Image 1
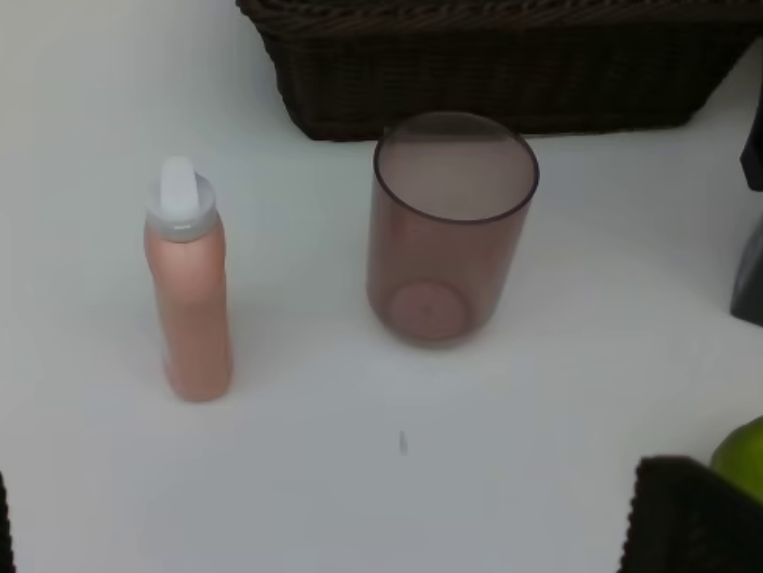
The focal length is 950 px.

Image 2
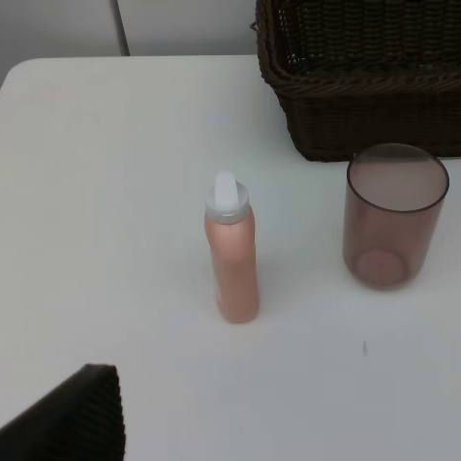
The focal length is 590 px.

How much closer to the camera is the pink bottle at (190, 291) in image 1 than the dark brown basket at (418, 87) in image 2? 0.082 m.
